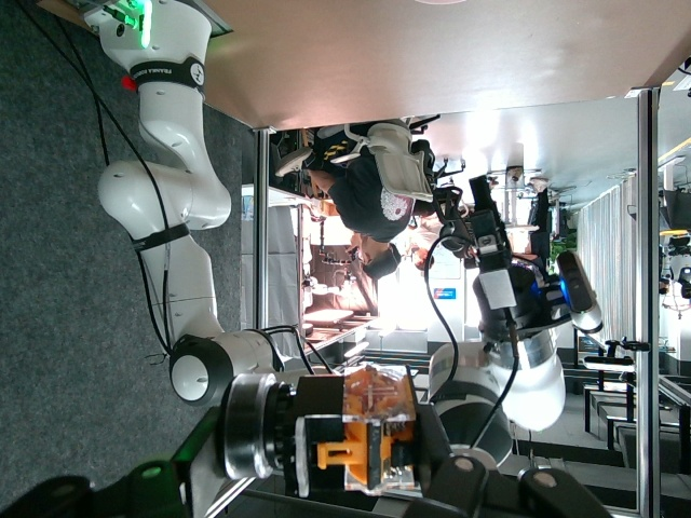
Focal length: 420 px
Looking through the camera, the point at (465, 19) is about 0.817 m away.
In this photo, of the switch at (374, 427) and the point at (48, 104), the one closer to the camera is the switch at (374, 427).
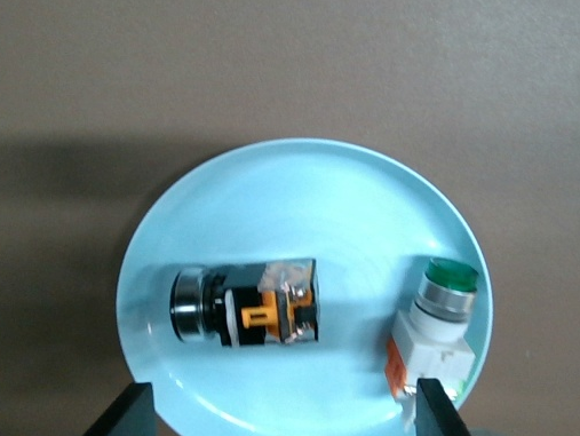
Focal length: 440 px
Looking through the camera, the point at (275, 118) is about 0.209 m away.
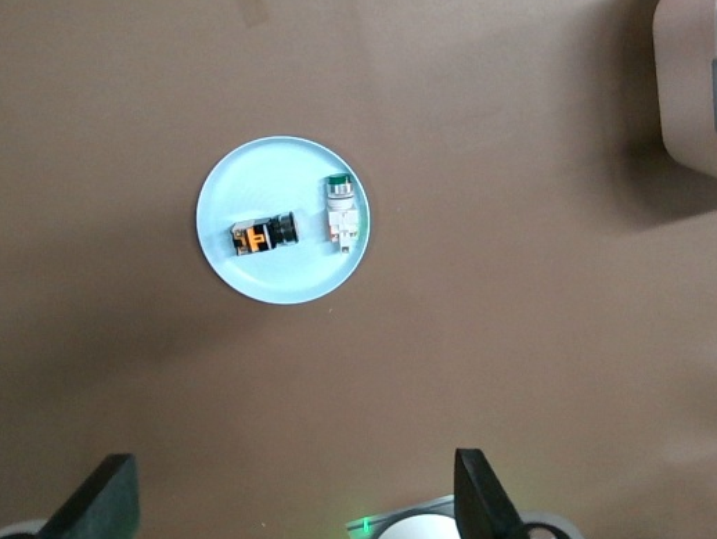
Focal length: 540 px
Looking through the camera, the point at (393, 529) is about 0.725 m away.
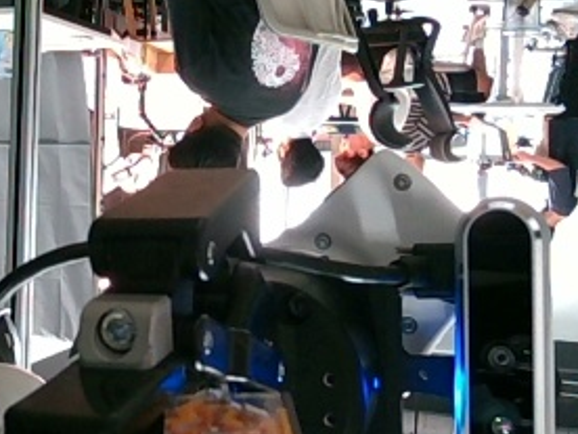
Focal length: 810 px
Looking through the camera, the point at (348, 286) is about 0.277 m away.
